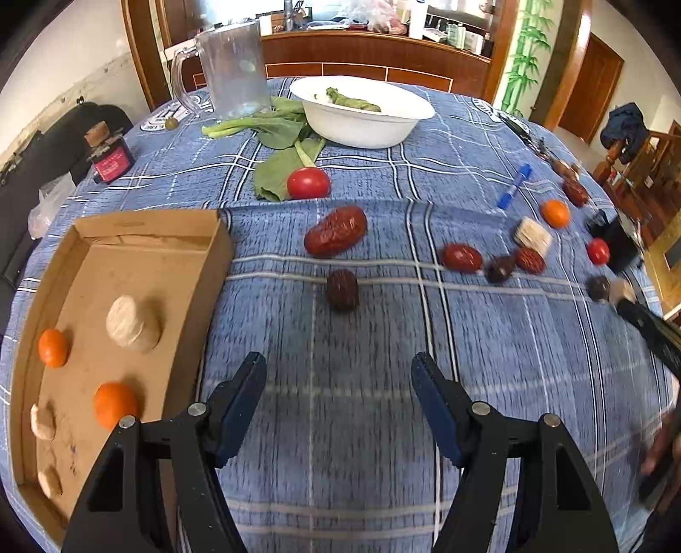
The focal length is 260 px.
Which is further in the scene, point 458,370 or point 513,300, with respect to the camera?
point 513,300

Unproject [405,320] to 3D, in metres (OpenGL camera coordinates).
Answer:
(0.040, -0.020, -0.155)

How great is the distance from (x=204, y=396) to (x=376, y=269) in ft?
0.442

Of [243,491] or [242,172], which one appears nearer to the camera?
[243,491]

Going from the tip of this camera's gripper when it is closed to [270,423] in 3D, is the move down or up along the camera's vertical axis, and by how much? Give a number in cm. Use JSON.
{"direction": "down", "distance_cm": 3.9}

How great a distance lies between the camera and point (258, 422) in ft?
0.403

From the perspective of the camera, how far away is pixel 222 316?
153mm

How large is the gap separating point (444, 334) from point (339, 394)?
0.238ft

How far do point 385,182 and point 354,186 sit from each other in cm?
3.0

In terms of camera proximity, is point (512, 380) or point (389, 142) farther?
point (389, 142)

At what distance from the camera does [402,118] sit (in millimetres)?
191

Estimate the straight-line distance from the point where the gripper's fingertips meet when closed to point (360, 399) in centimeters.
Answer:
2.9

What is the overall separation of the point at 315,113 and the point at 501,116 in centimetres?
37.2

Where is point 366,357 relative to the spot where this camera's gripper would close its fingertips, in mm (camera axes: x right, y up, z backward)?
(15, -5, -13)

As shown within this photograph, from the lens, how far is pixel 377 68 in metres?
0.575

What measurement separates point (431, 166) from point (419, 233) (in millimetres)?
100

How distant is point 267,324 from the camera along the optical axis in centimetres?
15.1

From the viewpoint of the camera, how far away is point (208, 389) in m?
0.130

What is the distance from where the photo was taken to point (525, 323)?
154 mm

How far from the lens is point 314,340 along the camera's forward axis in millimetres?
147

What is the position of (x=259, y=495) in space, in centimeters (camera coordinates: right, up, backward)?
(-4.2, -11.0, -10.1)

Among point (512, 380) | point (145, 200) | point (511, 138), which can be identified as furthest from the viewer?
point (511, 138)

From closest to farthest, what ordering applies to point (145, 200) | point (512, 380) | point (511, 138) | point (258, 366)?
1. point (258, 366)
2. point (512, 380)
3. point (145, 200)
4. point (511, 138)

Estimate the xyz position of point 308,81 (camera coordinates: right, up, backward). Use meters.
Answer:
(-0.035, 0.230, -0.227)

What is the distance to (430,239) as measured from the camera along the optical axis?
18.7cm

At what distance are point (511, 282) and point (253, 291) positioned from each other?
0.616ft

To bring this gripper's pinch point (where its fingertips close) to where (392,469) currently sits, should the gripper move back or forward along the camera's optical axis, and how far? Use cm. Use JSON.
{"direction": "back", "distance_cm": 1.9}
